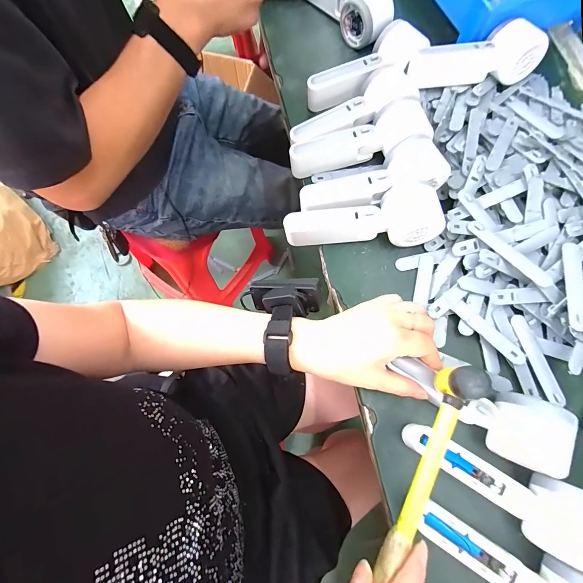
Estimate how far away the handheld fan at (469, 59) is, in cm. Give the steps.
Endpoints: (413, 83), (548, 39)
Physical size ≈ 18.1 cm
Size in pixels = sqrt((548 - 413)^2 + (83 - 39)^2) = 142 px
Focal length ≈ 320 px
Depth = focal length * physical size / size in pixels = 320 * 18.1 / 142 = 40.8 cm
